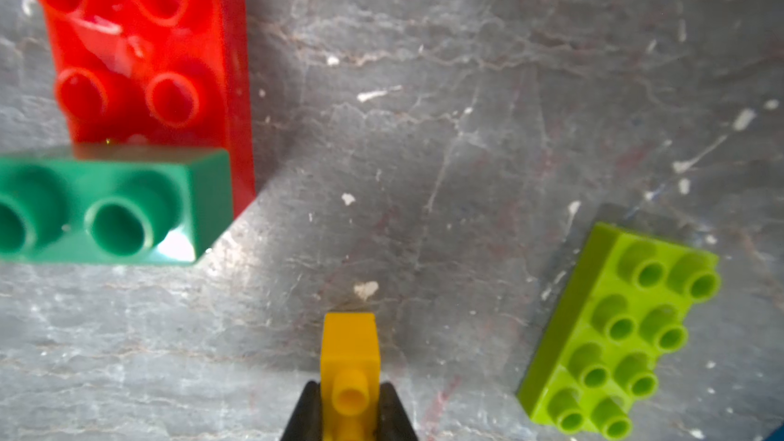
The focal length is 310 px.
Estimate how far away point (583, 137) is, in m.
0.086
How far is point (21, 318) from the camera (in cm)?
9.5
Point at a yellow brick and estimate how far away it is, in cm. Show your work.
Position in the image: (349, 347)
Edges: (321, 387), (379, 387)
Size in the image = 379 - 321 = 58 px
Real size ≈ 1.5 cm
Depth = focal length * real size / size in the image = 310 * 1.5 / 58 = 8.0 cm
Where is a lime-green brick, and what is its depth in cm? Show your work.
Position in the image: (638, 281)
Edges: (576, 432), (663, 240)
Size in the image = sqrt((663 - 576)^2 + (432 - 240)^2) = 211 px
Real size ≈ 6.1 cm
Depth = focal length * real size / size in the image = 310 * 6.1 / 211 = 9.0 cm
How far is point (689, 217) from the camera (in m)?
0.094
